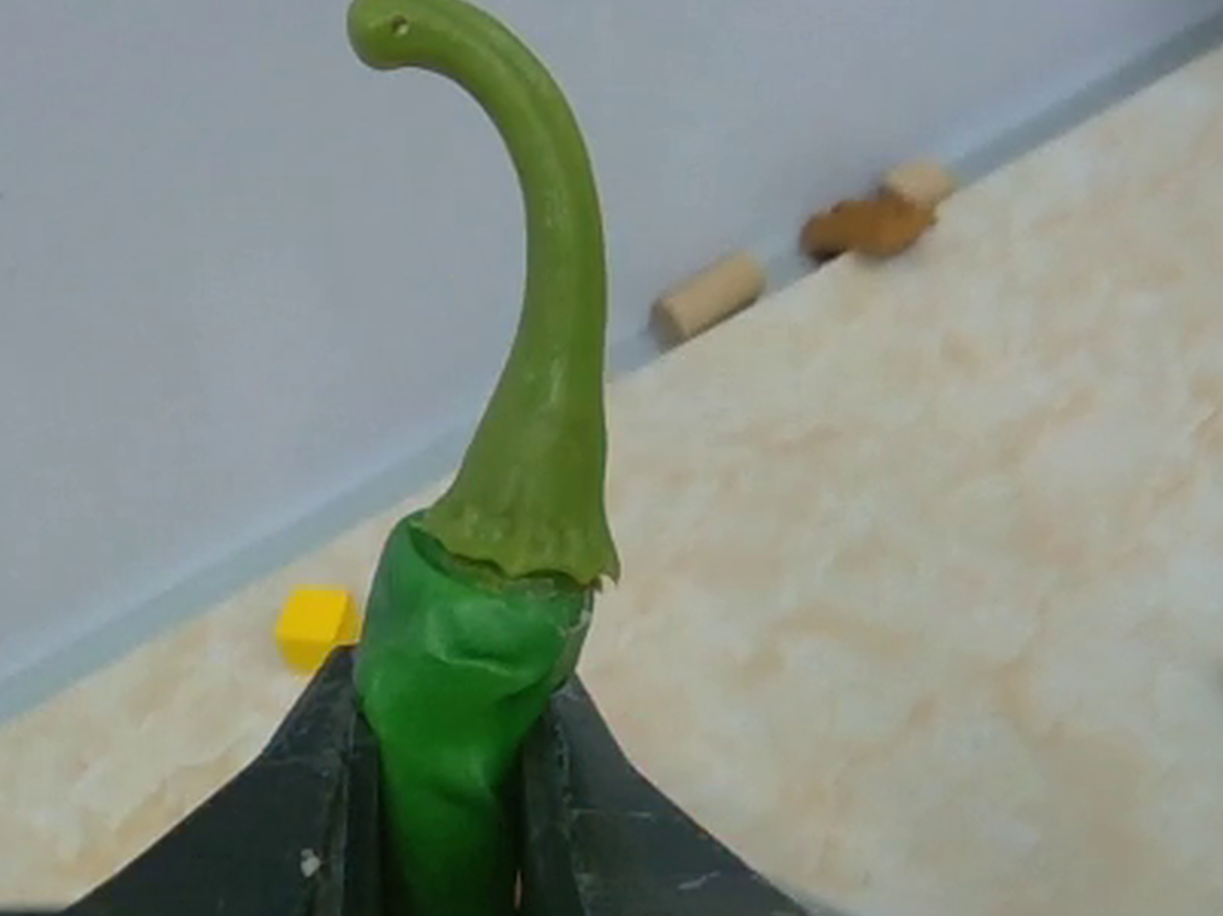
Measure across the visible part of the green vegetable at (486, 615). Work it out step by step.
Real size: about 1.9 cm
Endpoints: (365, 617), (587, 614)
Size in pixels = sqrt((587 - 365)^2 + (617 - 614)^2) = 222 px
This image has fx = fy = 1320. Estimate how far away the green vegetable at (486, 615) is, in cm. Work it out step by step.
Depth = focal length * real size / size in pixels = 1320 * 1.9 / 222 = 11.3 cm
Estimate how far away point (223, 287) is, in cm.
50.7
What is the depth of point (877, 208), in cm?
62.1
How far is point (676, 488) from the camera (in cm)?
55.1
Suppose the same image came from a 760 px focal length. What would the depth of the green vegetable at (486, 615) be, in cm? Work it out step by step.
Depth = focal length * real size / size in pixels = 760 * 1.9 / 222 = 6.5 cm
